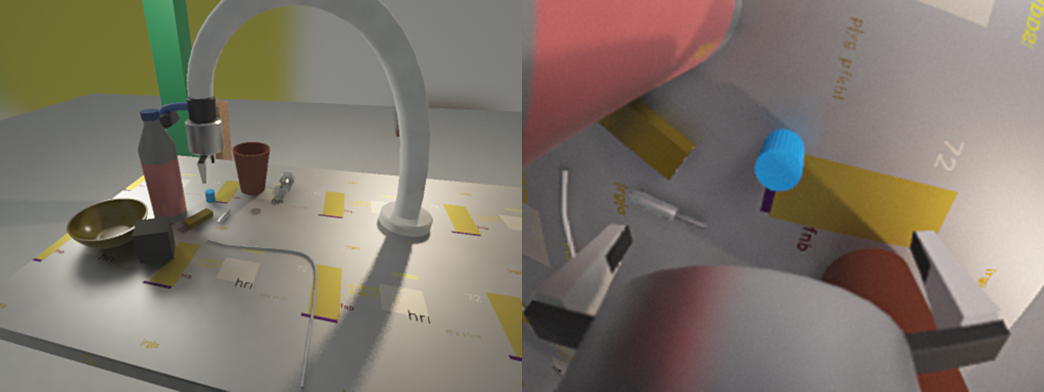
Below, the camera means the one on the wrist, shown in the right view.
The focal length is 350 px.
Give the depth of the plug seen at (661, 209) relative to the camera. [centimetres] 18.6 cm
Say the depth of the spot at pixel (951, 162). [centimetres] 16.5 cm
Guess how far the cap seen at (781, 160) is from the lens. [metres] 0.147 m
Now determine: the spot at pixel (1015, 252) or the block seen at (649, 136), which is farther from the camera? the spot at pixel (1015, 252)
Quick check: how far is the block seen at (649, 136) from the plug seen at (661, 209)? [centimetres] 4.4 cm
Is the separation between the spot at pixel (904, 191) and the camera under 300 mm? yes
